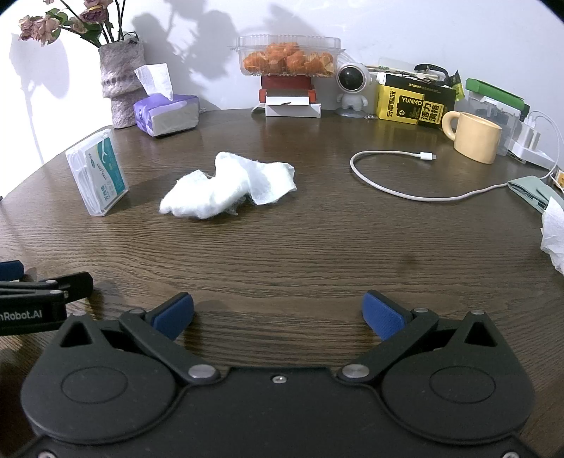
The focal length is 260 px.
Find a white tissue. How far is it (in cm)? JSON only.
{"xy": [198, 196], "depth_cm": 21.8}
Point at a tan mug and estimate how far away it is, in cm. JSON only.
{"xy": [476, 137], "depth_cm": 34.7}
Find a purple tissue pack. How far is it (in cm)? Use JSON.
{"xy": [159, 115], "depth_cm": 40.9}
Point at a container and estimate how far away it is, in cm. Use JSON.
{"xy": [263, 54], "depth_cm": 44.1}
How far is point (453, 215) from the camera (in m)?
0.231
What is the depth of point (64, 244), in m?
0.199
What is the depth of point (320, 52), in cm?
41.7
